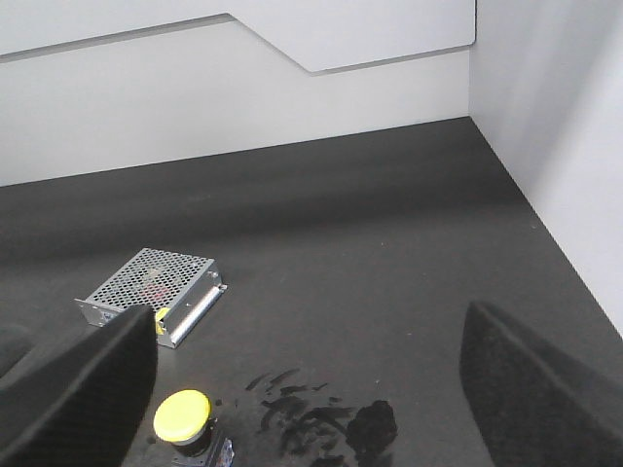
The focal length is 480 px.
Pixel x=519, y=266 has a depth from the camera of 50.6 centimeters.
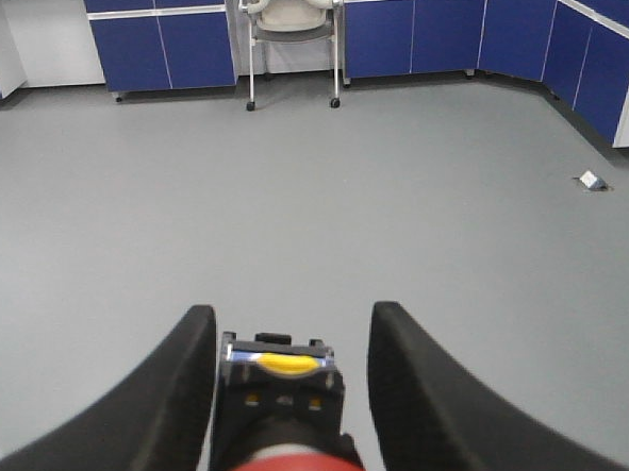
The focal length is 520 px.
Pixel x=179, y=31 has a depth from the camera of 293.0 centimeters.
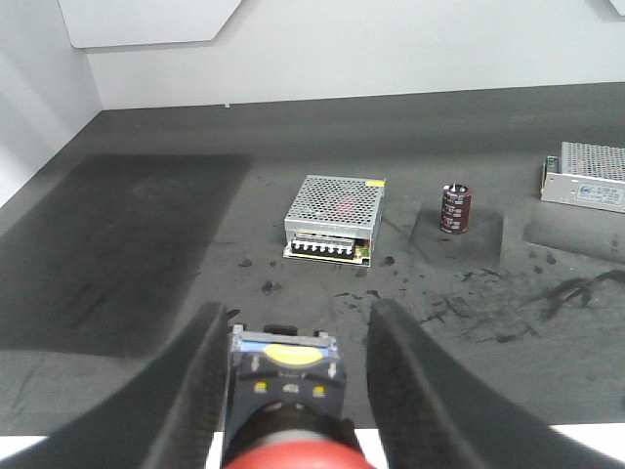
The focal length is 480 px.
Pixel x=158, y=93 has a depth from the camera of 96.8 centimeters.
